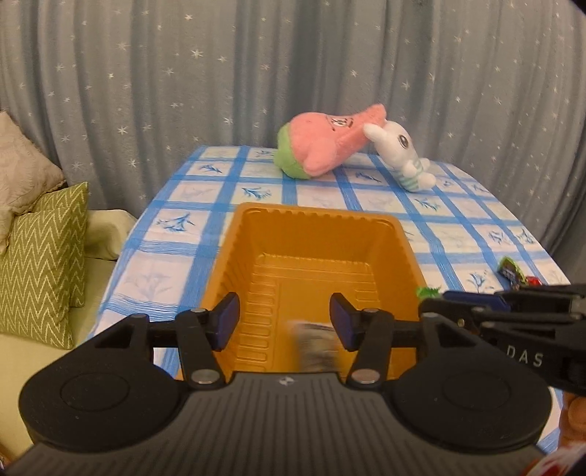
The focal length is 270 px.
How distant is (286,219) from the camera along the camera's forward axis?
0.352 m

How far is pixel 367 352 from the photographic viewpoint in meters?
0.071

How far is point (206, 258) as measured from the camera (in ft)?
1.173

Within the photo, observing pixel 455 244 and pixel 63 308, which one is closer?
pixel 455 244

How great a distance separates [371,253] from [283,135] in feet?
1.019

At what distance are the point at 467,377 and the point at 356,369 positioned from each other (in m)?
0.031

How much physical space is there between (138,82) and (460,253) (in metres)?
0.888

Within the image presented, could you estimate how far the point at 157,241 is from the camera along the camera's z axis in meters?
0.374

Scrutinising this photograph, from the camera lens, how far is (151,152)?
0.765 metres

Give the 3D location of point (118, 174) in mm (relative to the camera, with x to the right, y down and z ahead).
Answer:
(-582, -199, 808)

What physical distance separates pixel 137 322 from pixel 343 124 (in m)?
0.534

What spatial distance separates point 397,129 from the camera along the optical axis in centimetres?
49.5

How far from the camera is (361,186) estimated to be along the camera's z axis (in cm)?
56.0

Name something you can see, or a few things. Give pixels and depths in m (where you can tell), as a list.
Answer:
- motion-blurred packet [316, 344]
- orange tray [315, 227]: 0.354 m

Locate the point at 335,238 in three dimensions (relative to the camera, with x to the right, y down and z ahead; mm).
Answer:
(66, 9, 359)

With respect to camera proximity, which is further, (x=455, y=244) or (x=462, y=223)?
(x=462, y=223)

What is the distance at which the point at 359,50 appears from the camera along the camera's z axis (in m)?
0.558
